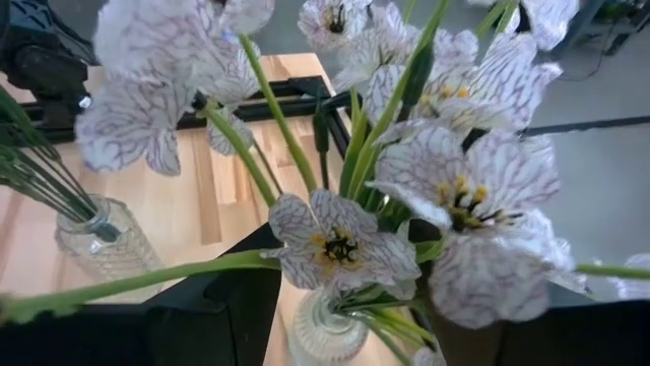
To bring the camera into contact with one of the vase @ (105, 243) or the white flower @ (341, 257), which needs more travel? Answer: the vase
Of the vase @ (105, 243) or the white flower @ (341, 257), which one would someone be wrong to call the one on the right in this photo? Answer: the vase
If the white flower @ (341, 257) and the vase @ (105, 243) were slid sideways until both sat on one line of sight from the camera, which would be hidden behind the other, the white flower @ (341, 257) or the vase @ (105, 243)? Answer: the vase
